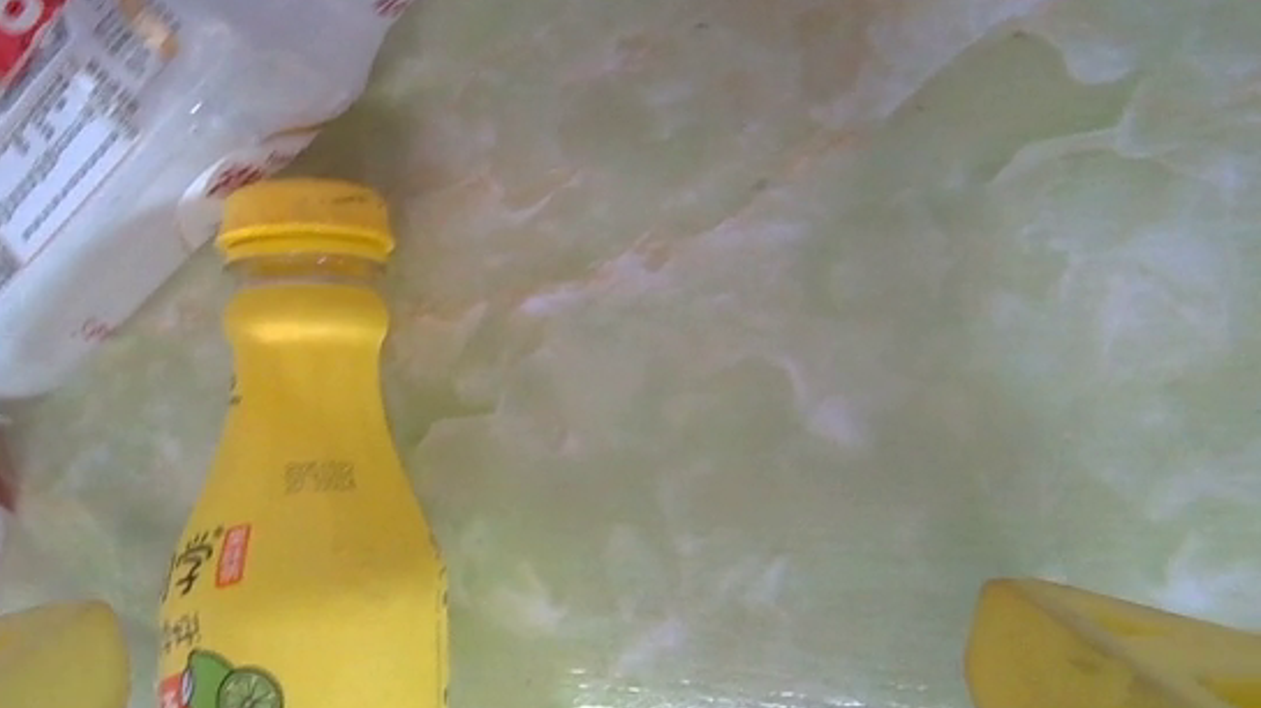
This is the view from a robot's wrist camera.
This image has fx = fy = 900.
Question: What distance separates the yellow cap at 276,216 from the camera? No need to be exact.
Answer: Roughly 21 cm from the viewpoint.

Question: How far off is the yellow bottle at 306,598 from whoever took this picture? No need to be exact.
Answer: Depth: 19 cm.

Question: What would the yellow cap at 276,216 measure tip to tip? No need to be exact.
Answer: Roughly 4 cm.

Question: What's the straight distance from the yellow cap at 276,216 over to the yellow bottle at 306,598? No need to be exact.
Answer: About 9 cm.

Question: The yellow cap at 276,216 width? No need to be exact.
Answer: roughly 2 cm

